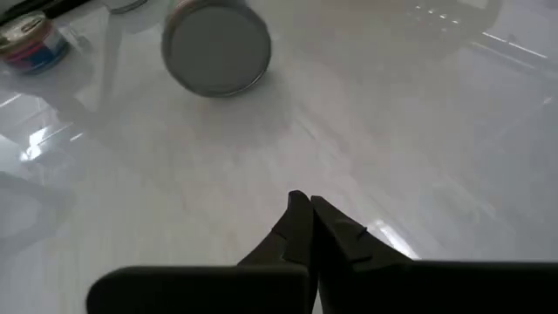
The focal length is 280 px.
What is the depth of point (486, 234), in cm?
14.2
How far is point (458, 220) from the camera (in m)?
0.149
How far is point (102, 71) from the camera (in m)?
0.351
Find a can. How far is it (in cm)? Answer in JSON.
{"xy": [215, 49], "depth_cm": 21.7}
